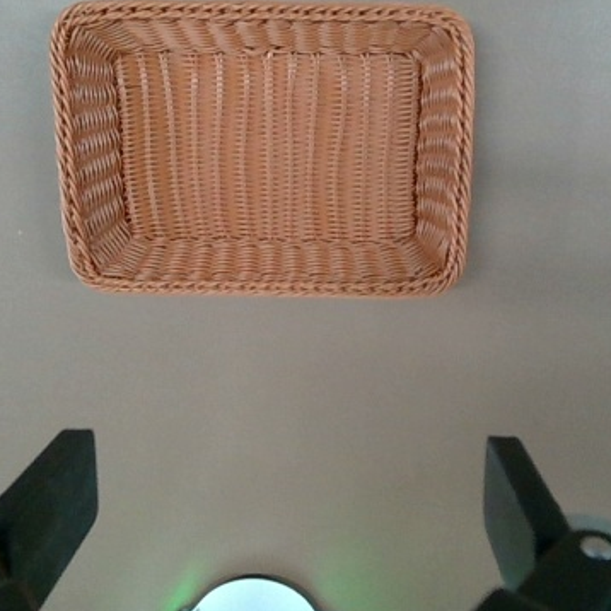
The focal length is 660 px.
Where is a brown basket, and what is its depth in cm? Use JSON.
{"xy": [268, 147], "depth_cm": 61.1}
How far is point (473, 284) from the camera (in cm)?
64.4
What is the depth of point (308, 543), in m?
0.703
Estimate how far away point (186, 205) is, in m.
0.622
